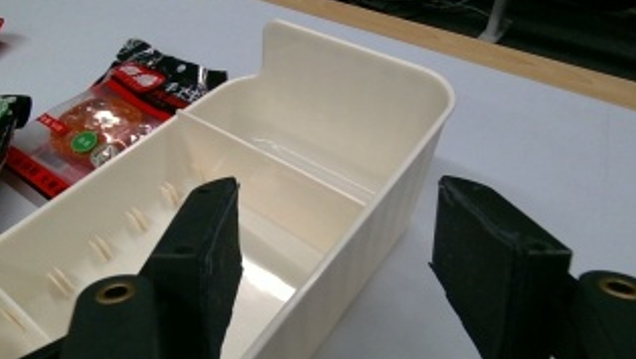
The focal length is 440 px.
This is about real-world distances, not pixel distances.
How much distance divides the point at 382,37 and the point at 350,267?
0.301m

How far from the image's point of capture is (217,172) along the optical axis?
261mm

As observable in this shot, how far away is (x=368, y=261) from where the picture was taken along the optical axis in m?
0.206

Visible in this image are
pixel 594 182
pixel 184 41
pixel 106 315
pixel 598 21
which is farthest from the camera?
pixel 598 21

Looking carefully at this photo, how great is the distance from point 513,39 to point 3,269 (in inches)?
72.70

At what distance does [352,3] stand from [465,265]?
6.489 feet

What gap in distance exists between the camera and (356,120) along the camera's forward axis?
0.254m

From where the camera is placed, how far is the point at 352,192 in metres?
0.275

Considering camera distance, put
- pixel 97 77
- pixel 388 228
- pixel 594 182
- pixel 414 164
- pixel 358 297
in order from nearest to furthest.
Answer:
pixel 414 164 → pixel 388 228 → pixel 358 297 → pixel 594 182 → pixel 97 77

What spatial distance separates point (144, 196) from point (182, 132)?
4.4 cm

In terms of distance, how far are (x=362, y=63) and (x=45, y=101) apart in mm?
273

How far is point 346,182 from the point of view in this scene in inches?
11.08

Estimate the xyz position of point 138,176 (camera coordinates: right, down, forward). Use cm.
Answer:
(-10.1, -0.2, 24.1)

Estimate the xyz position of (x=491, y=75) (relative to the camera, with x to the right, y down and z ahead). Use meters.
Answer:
(0.144, -0.087, 0.371)

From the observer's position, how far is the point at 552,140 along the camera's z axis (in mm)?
316

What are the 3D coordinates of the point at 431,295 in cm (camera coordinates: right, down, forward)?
(5.9, 6.1, 23.3)

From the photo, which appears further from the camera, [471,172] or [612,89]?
[612,89]

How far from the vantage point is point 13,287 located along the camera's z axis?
0.202 metres

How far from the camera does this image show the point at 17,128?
289mm

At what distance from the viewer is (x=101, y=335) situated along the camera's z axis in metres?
0.057

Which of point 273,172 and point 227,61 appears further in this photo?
point 227,61

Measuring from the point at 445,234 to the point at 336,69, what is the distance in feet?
0.533

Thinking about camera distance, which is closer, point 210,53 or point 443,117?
point 443,117
